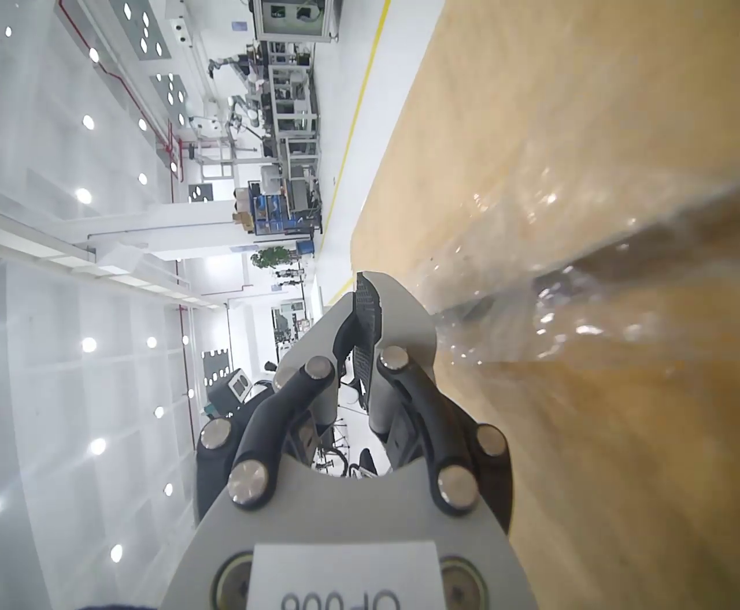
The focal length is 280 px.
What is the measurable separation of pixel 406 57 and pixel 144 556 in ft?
22.712

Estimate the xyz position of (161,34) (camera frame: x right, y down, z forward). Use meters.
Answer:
(-3.422, -4.448, 4.298)

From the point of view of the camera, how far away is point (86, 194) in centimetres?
400.5

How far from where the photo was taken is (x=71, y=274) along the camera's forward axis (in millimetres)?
3920

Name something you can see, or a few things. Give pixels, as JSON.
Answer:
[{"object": "clear tape", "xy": [550, 276]}]

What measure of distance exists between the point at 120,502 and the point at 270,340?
11.950ft

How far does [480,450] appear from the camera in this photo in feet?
0.219

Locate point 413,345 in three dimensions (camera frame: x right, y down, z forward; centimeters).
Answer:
(1.7, 1.7, 9.4)

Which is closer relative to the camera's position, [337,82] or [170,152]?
[337,82]

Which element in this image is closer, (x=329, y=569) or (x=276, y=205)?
(x=329, y=569)

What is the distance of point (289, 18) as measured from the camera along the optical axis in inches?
103.26

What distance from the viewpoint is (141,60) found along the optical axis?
4.599 m

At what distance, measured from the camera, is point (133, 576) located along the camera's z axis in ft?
11.580

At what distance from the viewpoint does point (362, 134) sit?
99.59 inches

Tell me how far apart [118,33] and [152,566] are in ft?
28.598

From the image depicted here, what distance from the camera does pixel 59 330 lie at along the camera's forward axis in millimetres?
3568

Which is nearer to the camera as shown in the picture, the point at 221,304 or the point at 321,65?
the point at 321,65

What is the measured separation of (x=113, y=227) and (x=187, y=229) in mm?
1114
